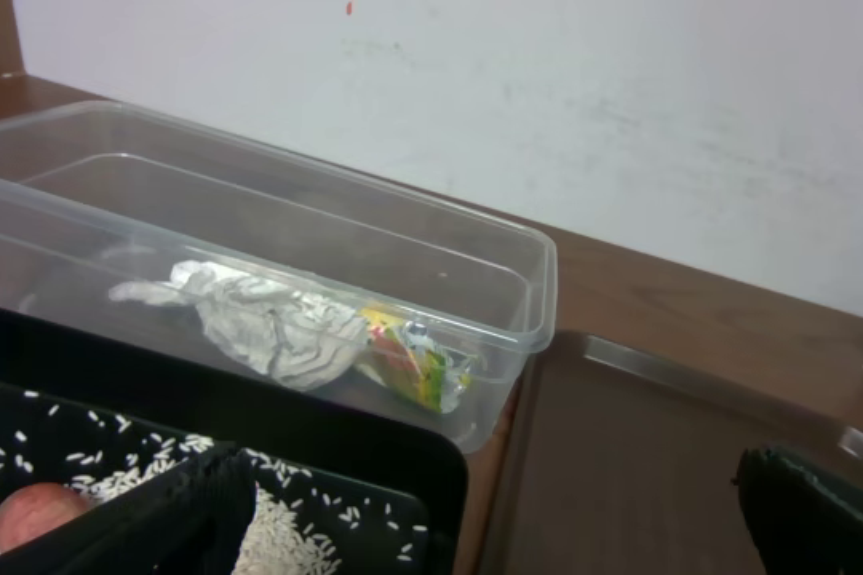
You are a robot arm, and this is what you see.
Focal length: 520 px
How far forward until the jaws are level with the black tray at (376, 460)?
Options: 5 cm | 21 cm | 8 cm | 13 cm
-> 13 cm
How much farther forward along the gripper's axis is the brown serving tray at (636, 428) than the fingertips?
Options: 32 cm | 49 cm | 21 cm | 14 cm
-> 21 cm
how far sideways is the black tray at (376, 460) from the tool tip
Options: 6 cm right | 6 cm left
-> 6 cm left
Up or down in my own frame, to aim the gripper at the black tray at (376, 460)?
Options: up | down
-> down
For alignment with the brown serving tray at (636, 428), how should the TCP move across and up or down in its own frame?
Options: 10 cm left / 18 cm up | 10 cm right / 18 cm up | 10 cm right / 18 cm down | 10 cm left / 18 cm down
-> 10 cm right / 18 cm down
